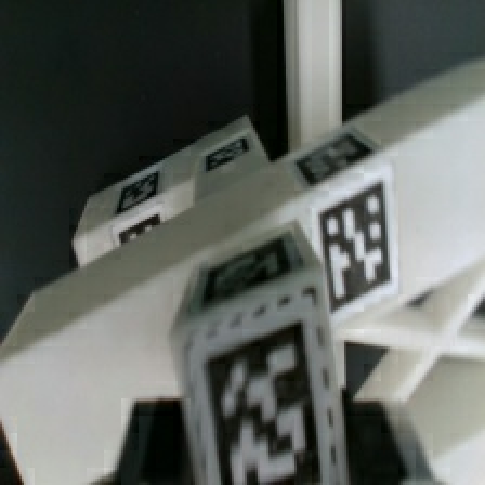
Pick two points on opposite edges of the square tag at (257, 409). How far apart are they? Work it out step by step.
True size ≈ 2.0 cm
Edge pixels: (212, 415), (311, 402)
Apparent size = √((311 - 212)² + (415 - 402)²) = 100 px
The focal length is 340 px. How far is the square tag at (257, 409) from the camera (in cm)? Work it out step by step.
Distance = focal length · true size / apparent size = 340 · 2.0 / 100 = 6.8 cm
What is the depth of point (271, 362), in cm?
6.7
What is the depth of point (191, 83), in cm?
18.7
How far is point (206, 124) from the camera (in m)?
0.19
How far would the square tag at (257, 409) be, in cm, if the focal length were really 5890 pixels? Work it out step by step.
Distance = focal length · true size / apparent size = 5890 · 2.0 / 100 = 117.8 cm
